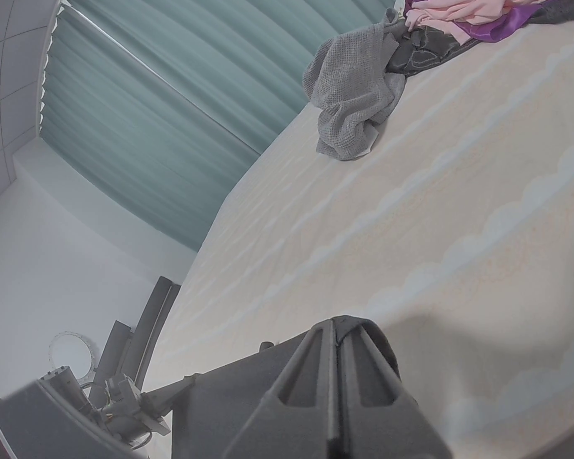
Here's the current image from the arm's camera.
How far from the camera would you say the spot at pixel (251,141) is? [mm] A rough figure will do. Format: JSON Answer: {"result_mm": 1570}
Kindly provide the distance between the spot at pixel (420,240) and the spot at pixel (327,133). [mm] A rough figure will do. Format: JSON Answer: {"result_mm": 176}
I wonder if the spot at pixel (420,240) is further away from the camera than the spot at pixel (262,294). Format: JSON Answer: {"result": false}
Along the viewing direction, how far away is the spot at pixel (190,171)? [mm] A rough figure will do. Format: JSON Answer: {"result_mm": 1843}
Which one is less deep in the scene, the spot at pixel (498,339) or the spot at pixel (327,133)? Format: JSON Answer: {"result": "spot at pixel (498,339)"}
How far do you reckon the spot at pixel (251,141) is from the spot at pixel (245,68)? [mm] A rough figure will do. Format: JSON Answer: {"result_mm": 526}
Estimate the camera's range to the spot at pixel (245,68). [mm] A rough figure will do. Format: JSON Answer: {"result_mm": 1205}
